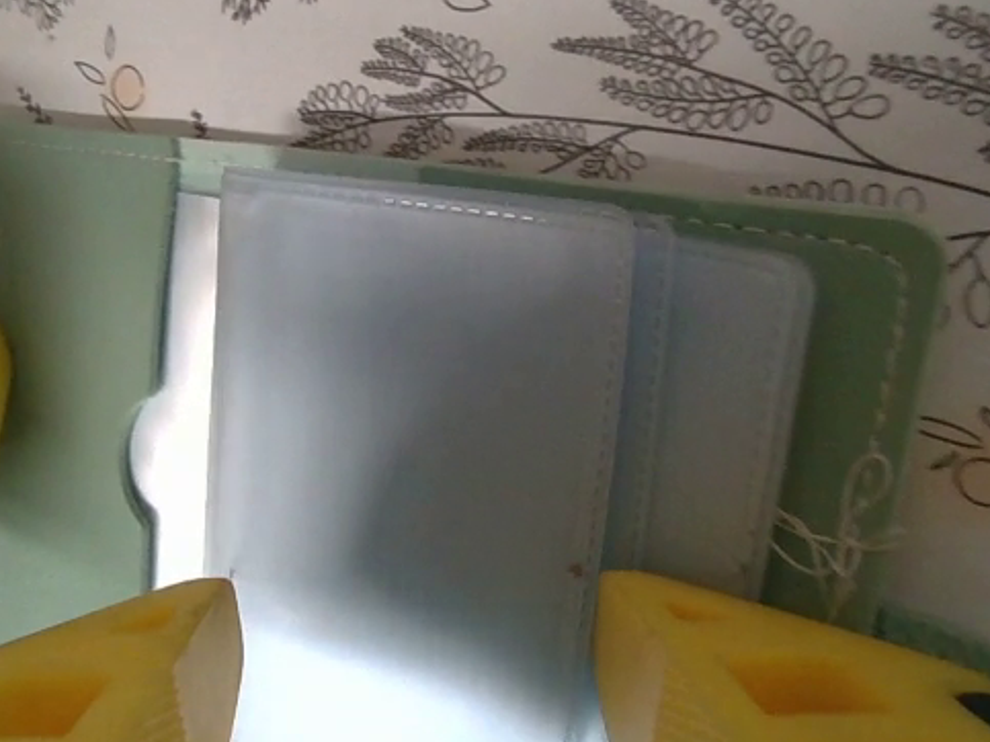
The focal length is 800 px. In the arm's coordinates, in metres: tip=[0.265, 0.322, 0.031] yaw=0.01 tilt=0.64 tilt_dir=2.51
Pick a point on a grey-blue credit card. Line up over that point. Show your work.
Grey-blue credit card: at (423, 433)
Going straight down, the gripper lands at: (463, 575)
Error right in the image: about -0.006 m
Error up in the image: about 0.019 m
Image right, in the arm's axes = (cos(yaw), sin(yaw)) = (cos(0.01), sin(0.01)) = (1.000, 0.010)
Image up, in the arm's axes = (-sin(yaw), cos(yaw)) = (-0.010, 1.000)
Move = error right * image right + error up * image up = -0.006 * (1.000, 0.010) + 0.019 * (-0.010, 1.000) = (-0.006, 0.019) m
New position = tip + move = (0.265, 0.322) + (-0.006, 0.019) = (0.259, 0.341) m
Length of the move = sqrt((-0.006)^2 + 0.019^2) = 0.01992 m
Already lined up (within 0.02 m)? 0.01992 < 0.02, so yes
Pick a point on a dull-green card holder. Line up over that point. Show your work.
Dull-green card holder: at (56, 349)
Going straight down, the gripper lands at: (463, 575)
Error right in the image: about -0.082 m
Error up in the image: about 0.026 m
Image right, in the arm's axes = (cos(yaw), sin(yaw)) = (cos(0.01), sin(0.01)) = (1.000, 0.010)
Image up, in the arm's axes = (-sin(yaw), cos(yaw)) = (-0.010, 1.000)
Move = error right * image right + error up * image up = -0.082 * (1.000, 0.010) + 0.026 * (-0.010, 1.000) = (-0.082, 0.025) m
New position = tip + move = (0.265, 0.322) + (-0.082, 0.025) = (0.183, 0.347) m
Length of the move = sqrt((-0.082)^2 + 0.025^2) = 0.086 m
Already lined up (within 0.02 m)? 0.086 >= 0.02, so no
